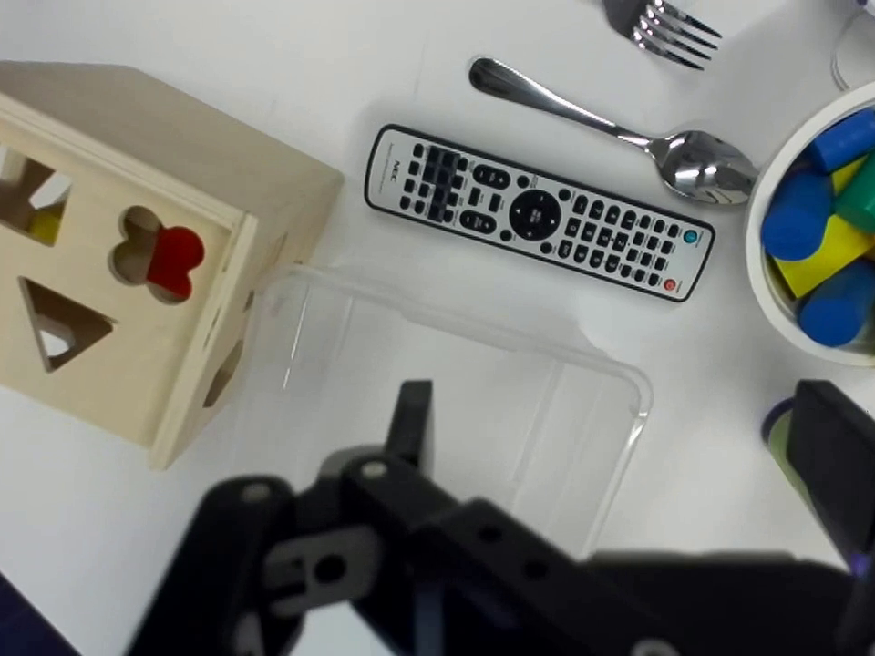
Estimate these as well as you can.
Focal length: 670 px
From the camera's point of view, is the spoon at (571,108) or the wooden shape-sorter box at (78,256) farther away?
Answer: the spoon
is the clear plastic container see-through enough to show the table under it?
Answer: yes, you can see the white surface right through it.
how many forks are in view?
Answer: there is one fork, at the top of the photo.
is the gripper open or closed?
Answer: the gripper is open, with a wide gap between its fingers.
